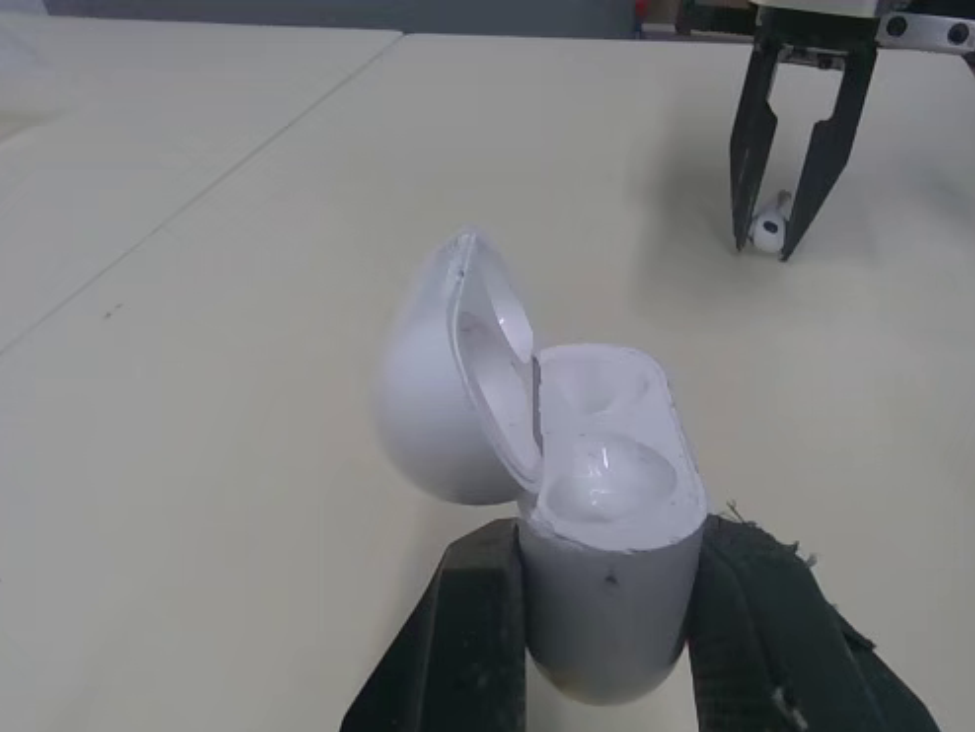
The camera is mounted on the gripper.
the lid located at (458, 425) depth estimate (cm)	8.6
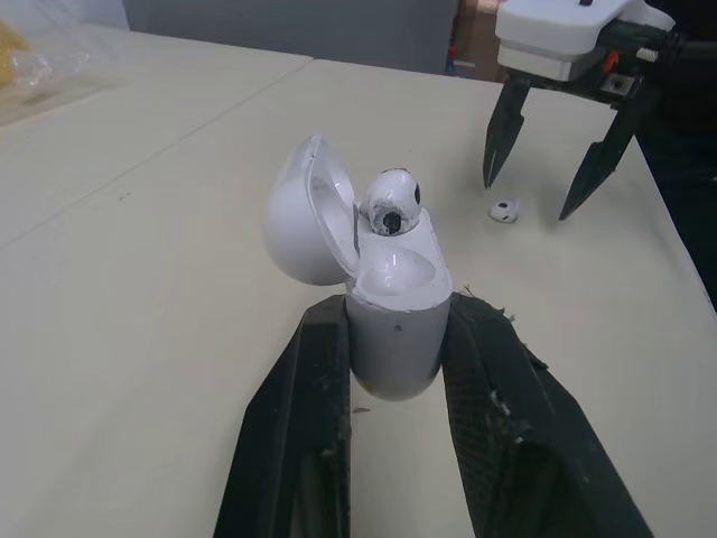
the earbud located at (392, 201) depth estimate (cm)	8.5
